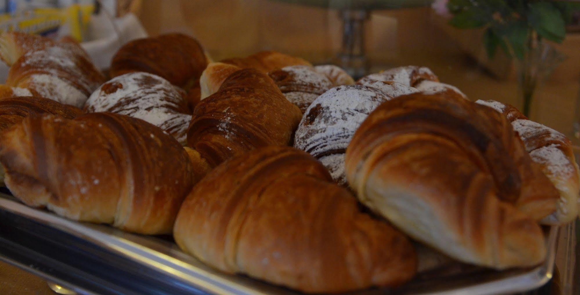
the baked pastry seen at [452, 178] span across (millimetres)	84
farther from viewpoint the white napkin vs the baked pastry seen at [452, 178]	white napkin
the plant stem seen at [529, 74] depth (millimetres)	674
